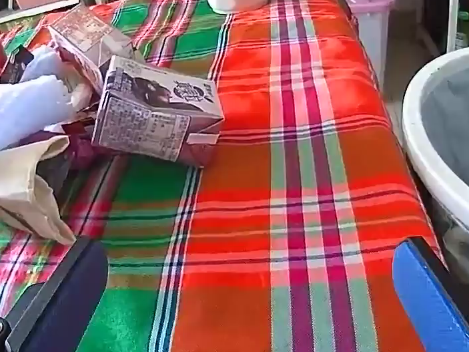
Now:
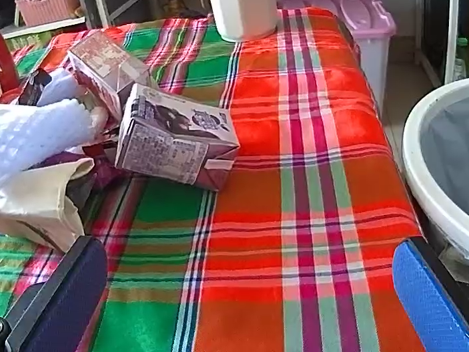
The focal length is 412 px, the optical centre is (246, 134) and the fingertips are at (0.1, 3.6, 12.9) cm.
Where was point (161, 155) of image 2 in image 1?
[139, 129]
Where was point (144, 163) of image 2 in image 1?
[121, 139]
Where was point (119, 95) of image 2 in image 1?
[101, 69]
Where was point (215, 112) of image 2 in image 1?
[199, 83]
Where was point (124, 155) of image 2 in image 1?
[100, 132]
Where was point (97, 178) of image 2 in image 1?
[76, 157]
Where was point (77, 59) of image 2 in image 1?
[58, 34]
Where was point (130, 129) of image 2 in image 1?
[105, 103]
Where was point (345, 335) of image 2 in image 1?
[339, 326]
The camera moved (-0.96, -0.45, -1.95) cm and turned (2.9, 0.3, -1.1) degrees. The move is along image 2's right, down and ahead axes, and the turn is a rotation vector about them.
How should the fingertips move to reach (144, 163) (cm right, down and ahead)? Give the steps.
In image 1: (121, 139)
Lens distortion: small
Without the rotation = (121, 139) rotated by (-2.9, -0.3, 1.1) degrees = (118, 157)
Parallax in x = 118 - 144 = -26 px
Pixels from centre = 118 - 246 = -128 px
Depth = (focal length * move right - pixels from centre * move ahead) / parallax = (412 * (-0.96) - (-128) * (-1.95)) / (-26) = (-395.52 - 249.6) / (-26) = -645.12 / (-26) = 24.8 cm
Right of the camera: about -6.3 cm
Down from the camera: about 1.8 cm
Offset = (right, down, depth) - fingertips = (-6.3, 1.8, 24.8) - (0.1, 3.6, 12.9) = (-6.4, -1.8, 11.9) cm
Would the fingertips close on that exact spot? no
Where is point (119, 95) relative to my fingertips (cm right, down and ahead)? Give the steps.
In image 1: (101, 69)
Lens distortion: too large to triangulate
Depth by eye: about 31.8 cm
Right of the camera: about -10.1 cm
Down from the camera: about -3.1 cm
Offset = (right, down, depth) - fingertips = (-10.1, -3.1, 31.8) - (0.1, 3.6, 12.9) = (-10.2, -6.7, 18.9) cm
Would the fingertips close on that exact spot? no
